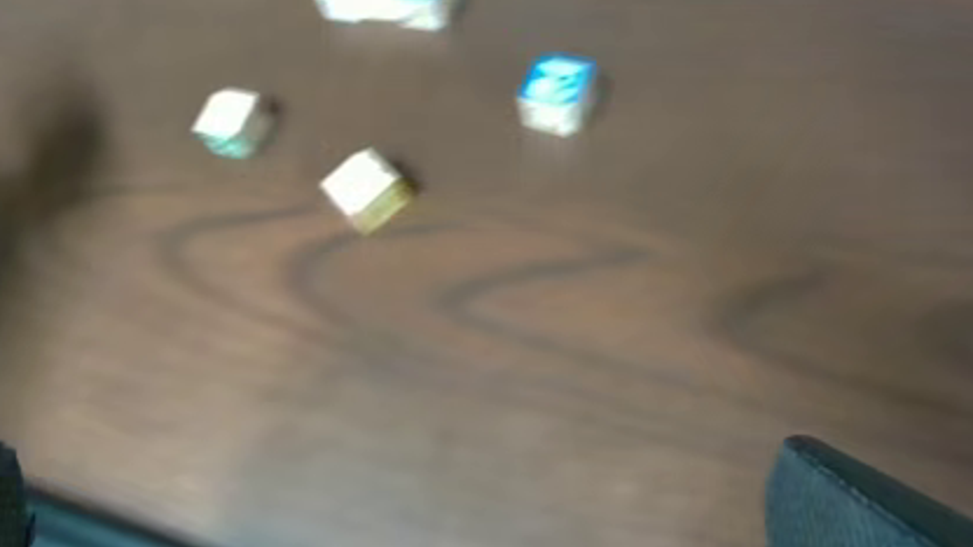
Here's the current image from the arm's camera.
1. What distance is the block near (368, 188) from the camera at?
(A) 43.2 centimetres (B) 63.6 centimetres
A
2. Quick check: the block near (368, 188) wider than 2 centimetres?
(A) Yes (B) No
A
